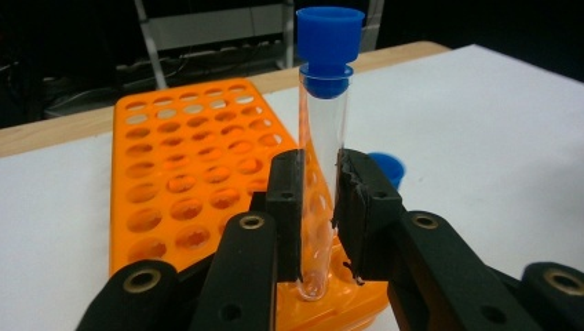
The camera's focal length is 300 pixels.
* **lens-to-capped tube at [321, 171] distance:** 3.1 inches
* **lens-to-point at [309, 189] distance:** 3.2 inches
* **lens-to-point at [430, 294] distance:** 2.1 inches
